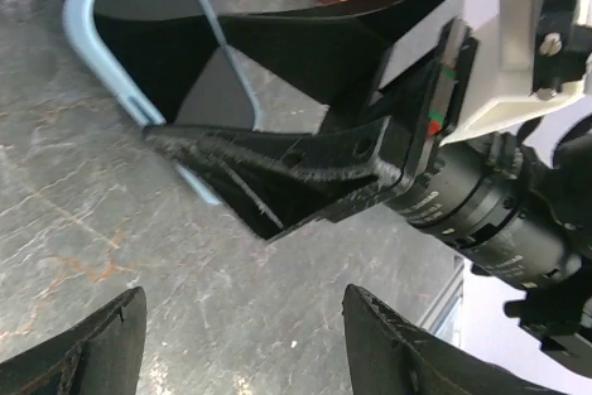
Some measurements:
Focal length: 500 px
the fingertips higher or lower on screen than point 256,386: higher
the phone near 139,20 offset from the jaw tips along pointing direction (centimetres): 12.0
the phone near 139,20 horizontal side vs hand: left
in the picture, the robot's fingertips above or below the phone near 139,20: below
